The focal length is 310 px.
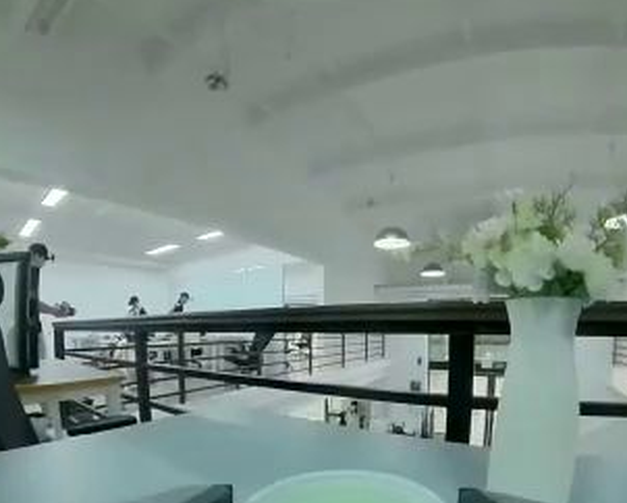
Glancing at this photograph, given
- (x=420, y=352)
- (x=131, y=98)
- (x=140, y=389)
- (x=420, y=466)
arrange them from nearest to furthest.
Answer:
(x=420, y=466) < (x=140, y=389) < (x=131, y=98) < (x=420, y=352)

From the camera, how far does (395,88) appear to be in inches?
140.43

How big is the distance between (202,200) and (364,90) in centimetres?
234.0

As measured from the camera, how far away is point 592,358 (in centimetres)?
492.5

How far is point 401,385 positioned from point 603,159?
641.6cm

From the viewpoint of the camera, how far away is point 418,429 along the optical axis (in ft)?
21.657

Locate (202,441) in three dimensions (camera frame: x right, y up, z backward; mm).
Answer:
(-222, -348, -514)

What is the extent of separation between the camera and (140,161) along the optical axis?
3.328 meters

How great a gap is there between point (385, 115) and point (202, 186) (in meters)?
2.437

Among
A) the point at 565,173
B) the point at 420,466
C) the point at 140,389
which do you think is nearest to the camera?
the point at 420,466

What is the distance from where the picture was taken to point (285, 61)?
3268 mm

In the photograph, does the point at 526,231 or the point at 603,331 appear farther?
the point at 603,331

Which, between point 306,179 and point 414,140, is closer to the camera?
point 414,140

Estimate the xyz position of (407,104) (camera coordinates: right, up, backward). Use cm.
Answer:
(110.3, 183.0, -380.3)

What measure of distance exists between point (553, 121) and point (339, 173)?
323.2cm

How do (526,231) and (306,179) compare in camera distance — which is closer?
(526,231)

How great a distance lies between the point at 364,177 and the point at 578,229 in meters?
5.411

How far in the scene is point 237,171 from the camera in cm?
442.0

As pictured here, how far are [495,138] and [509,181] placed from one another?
4.019ft

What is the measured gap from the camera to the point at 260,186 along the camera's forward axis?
15.703 feet

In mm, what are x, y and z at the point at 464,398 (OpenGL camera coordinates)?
(356, -330, -631)

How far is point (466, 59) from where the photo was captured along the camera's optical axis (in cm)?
298.8

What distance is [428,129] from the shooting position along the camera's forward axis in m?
4.194
